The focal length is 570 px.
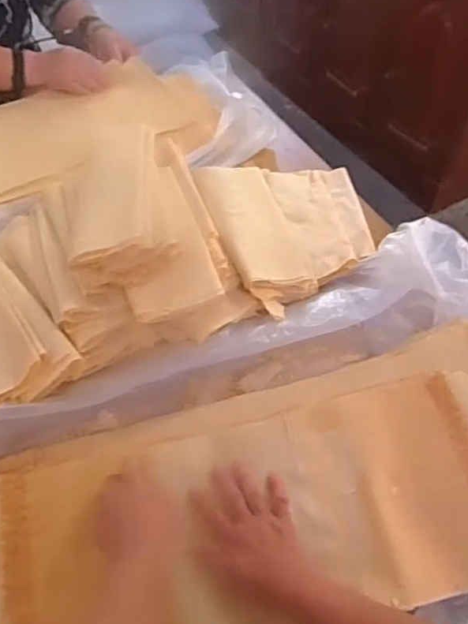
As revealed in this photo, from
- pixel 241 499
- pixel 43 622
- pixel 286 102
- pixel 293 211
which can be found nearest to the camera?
pixel 43 622

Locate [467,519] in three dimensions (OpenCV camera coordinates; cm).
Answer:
(29.2, 26.0, 69.7)

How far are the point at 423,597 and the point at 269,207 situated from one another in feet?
1.942

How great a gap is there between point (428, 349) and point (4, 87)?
0.971m

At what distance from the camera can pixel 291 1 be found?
6.343 ft

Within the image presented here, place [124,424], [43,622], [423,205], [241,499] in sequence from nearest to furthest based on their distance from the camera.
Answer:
[43,622]
[241,499]
[124,424]
[423,205]

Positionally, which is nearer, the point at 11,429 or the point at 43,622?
the point at 43,622

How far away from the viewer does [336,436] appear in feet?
2.486

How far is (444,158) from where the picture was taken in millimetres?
1616

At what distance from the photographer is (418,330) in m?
0.850

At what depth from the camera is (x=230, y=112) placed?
105.4cm

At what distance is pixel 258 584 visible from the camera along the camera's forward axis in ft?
2.093

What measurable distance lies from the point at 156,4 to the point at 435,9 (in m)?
1.109

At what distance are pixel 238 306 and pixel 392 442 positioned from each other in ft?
0.915

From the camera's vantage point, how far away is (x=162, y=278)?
0.720 meters

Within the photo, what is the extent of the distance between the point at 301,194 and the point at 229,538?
60.2 centimetres

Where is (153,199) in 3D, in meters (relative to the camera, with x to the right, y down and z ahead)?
(-0.108, -0.151, 0.785)

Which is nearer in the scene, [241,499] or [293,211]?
[241,499]

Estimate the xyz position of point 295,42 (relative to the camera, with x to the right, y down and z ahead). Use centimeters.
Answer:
(21.7, -93.5, 200.6)

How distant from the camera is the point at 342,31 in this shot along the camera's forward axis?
179.7 cm

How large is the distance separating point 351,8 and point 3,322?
1.481 meters

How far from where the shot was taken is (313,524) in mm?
691

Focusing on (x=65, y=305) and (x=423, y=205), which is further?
(x=423, y=205)
